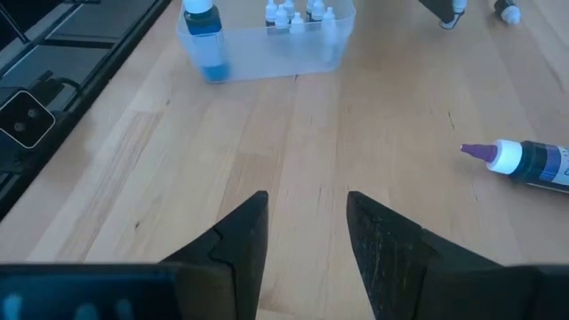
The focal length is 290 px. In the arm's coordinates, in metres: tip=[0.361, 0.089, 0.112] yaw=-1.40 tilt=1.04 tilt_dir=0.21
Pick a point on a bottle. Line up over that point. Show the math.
Bottle: pixel (532, 161)
Going straight down, the gripper lands at: (308, 292)
Gap right in the picture ≈ 0.178 m
Gap up in the picture ≈ 0.085 m
Picture right, in the arm's axes = (cos(yaw), sin(yaw)) = (cos(-1.40), sin(-1.40)) = (0.170, -0.985)
Picture up, in the arm's axes = (-sin(yaw), cos(yaw)) = (0.985, 0.170)
Move = gap right × picture right + gap up × picture up = 0.178 × (0.170, -0.985) + 0.085 × (0.985, 0.170) = (0.114, -0.161) m
New position = tip + move = (0.361, 0.089) + (0.114, -0.161) = (0.475, -0.072) m
Distance to move = √(0.114² + (-0.161)²) = 0.197 m
Lined up before moving (within 0.02 m)? 0.197 ≥ 0.02, so no
